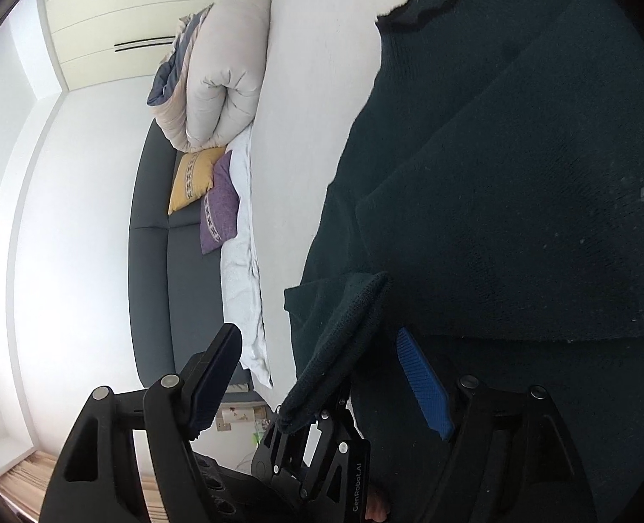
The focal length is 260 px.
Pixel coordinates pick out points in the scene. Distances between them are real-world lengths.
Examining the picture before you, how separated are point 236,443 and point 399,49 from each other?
6.671 ft

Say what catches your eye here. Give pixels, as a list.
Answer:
- cuff [343,351]
- sweater [517,177]

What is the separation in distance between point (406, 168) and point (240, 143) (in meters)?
1.123

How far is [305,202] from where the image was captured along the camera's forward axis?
457mm

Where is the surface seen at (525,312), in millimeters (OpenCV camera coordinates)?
(107, 27, 107)

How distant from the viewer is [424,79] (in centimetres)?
15.4

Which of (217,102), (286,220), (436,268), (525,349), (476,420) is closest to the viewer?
(476,420)

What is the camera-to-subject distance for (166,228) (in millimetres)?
1411

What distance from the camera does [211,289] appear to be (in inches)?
53.58

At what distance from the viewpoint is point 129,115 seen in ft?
5.369

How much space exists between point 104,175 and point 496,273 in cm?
231.6

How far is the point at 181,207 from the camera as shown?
1.346 m

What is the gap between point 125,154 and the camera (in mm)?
1557

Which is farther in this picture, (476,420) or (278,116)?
(278,116)

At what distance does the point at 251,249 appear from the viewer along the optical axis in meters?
1.021

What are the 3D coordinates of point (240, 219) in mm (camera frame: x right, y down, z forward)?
(-341, -178, 1073)

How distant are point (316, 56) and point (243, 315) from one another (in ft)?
3.004

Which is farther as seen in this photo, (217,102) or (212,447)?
(212,447)
